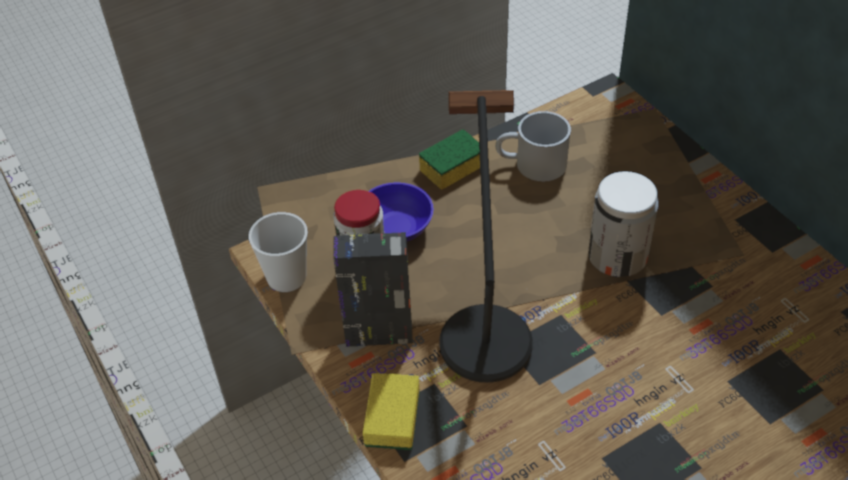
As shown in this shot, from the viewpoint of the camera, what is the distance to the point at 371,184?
1.723m

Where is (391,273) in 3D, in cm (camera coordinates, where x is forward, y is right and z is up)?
(139.0, -4.3, -4.4)

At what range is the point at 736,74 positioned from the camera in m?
1.649

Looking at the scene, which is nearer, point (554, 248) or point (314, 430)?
point (554, 248)

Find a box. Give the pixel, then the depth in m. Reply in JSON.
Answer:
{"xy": [373, 288], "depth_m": 1.412}

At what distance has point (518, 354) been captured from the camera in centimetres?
146.7

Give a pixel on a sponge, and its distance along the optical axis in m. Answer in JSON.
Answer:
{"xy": [391, 411], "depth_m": 1.397}

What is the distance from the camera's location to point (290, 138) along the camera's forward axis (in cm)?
203.7

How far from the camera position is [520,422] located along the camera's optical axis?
141.6cm

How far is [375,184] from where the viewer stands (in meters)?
1.723

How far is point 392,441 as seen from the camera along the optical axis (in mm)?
1381

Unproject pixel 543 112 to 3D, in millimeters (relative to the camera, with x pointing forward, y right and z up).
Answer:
(1710, 193, 206)

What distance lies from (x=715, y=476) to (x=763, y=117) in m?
0.588

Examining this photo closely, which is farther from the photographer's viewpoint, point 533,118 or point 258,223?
point 533,118

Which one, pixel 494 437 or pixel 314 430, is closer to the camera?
pixel 494 437

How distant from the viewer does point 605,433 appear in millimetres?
1401

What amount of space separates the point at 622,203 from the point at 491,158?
329mm

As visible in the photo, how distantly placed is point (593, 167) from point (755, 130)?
259 mm

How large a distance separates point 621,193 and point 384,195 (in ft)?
1.258
